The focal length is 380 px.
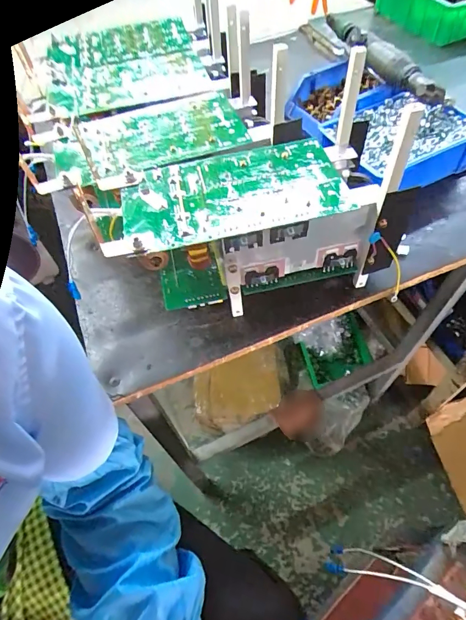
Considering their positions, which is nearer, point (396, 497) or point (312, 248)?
point (312, 248)

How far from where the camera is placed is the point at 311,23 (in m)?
0.826

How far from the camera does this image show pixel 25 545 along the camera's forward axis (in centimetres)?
41.9

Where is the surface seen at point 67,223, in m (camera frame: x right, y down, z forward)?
(-0.244, -0.129, 0.565)

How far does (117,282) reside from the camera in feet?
1.649

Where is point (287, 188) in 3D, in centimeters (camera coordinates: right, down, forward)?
(5.5, -12.3, 38.7)

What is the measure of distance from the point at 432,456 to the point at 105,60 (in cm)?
114.2

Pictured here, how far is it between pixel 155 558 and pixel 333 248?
358mm

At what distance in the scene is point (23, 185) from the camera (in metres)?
0.483

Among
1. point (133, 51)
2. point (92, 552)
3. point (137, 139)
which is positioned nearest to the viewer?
point (92, 552)

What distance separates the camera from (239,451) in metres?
1.093

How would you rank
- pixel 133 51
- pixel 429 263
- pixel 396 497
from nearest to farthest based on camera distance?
pixel 429 263, pixel 133 51, pixel 396 497

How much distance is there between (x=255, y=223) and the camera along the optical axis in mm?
366

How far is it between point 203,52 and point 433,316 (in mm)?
638

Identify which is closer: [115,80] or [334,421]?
[115,80]

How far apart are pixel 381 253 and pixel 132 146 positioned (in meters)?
0.311

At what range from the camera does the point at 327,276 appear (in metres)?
0.443

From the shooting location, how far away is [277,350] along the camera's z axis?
42.41 inches

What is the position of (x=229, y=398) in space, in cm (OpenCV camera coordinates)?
(-0.8, 24.0, 103.3)

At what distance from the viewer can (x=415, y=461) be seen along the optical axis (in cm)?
102.1

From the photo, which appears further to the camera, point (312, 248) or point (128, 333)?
point (128, 333)

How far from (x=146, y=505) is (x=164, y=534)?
34 millimetres

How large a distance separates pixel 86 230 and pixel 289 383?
745 mm
